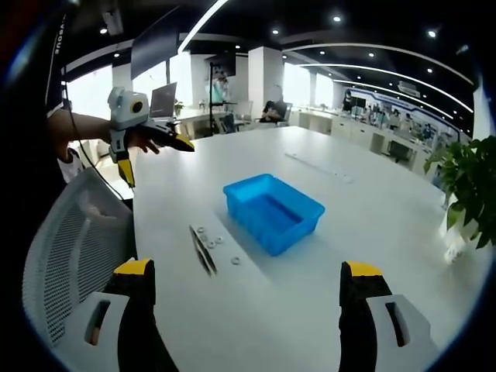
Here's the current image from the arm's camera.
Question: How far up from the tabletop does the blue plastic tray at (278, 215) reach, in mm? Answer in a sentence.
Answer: It's 53 millimetres tall.

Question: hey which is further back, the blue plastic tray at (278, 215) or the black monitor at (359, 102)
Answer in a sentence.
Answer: The black monitor is further.

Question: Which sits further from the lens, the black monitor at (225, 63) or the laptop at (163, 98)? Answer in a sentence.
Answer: The black monitor is more distant.

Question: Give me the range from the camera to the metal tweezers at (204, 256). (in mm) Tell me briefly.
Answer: About 244 millimetres from the camera.

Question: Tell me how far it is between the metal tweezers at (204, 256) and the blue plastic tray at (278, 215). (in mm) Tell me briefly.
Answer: Straight line: 166 millimetres.

